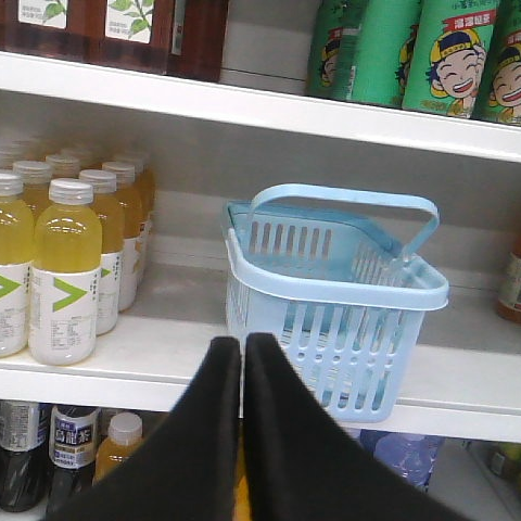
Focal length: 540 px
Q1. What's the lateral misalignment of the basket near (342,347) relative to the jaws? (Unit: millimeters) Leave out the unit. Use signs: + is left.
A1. -96

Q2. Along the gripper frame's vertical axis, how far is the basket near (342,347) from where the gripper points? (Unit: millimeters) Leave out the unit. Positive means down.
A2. 197

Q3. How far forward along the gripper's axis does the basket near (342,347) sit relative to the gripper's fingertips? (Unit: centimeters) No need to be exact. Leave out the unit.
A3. 31

